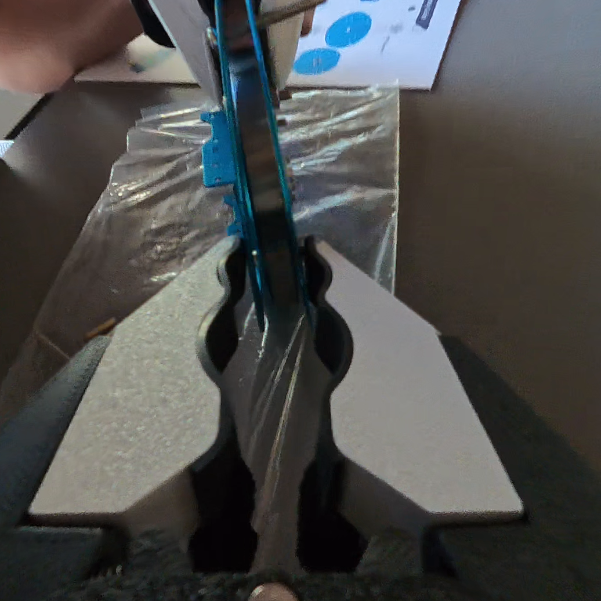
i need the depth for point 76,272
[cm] I'd estimate 24.4 centimeters.
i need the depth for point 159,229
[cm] I'd estimate 25.3 centimeters.
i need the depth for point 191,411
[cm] I'd estimate 7.8 centimeters.
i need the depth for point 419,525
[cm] I'd estimate 6.4 centimeters.
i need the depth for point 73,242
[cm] I'd estimate 26.0 centimeters.
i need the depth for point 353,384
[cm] I'd estimate 8.4 centimeters.
